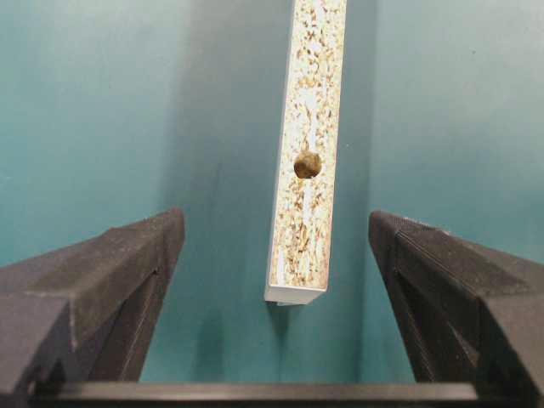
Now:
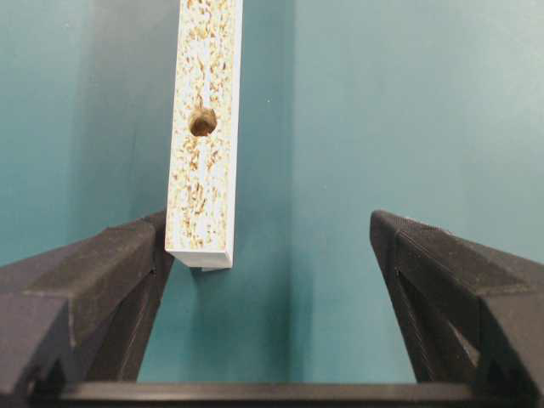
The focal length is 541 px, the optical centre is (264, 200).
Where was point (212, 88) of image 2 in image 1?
[317, 134]
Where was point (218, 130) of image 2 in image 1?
[322, 174]
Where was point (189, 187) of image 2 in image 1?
[293, 226]
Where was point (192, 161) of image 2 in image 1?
[297, 202]
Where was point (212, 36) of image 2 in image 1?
[319, 85]
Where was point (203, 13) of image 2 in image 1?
[311, 63]
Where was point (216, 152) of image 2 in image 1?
[320, 194]
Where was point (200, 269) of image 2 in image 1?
[275, 303]
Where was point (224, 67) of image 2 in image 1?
[330, 115]
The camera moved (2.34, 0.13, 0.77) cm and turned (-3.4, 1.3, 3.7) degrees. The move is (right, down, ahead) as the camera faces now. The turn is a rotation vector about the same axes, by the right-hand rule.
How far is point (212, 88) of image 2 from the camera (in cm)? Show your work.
Same point in image 1: (317, 134)
Lens distortion: small
With the camera's turn undone = (317, 134) rotated by (3.4, -1.3, -3.7) degrees = (300, 98)
Shift in x = 300 − 212 = 88 px
Pixels from centre = 300 − 264 = 36 px
Depth = (focal length × move right − pixels from centre × move ahead) ÷ shift = (541 × 2.34 − 36 × 0.77) ÷ 88 = (1265.94 − 27.72) ÷ 88 = 1238.22 ÷ 88 = 14.1 cm
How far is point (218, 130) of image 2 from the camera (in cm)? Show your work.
Same point in image 1: (322, 174)
Lens distortion: small
With the camera's turn undone = (322, 174) rotated by (3.4, -1.3, -3.7) degrees = (307, 138)
Shift in x = 307 − 218 = 89 px
Pixels from centre = 307 − 264 = 43 px
Depth = (focal length × move right − pixels from centre × move ahead) ÷ shift = (541 × 2.34 − 43 × 0.77) ÷ 89 = (1265.94 − 33.11) ÷ 89 = 1232.83 ÷ 89 = 13.9 cm
